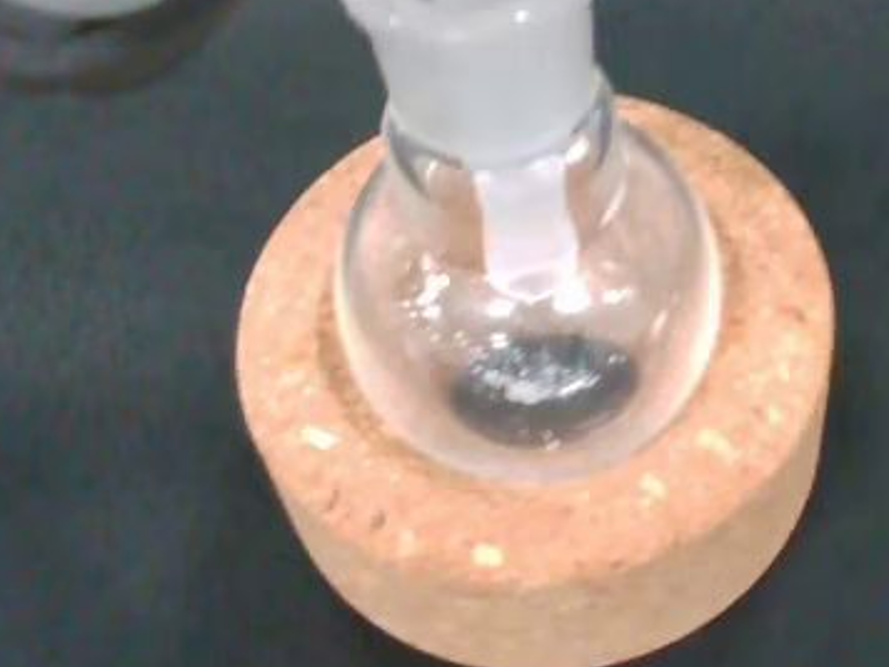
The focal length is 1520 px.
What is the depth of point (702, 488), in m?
0.189
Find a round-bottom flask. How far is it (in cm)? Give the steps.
Position in the image: (525, 278)
Edges: (360, 198), (685, 184)
Size in pixels = √((685 − 360)² + (198 − 184)²) = 325 px
Physical size ≈ 4.2 cm
Distance = focal length × physical size / size in pixels = 1520 × 4.2 / 325 = 19.6 cm
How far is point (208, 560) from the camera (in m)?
0.221
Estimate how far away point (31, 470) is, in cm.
23.0
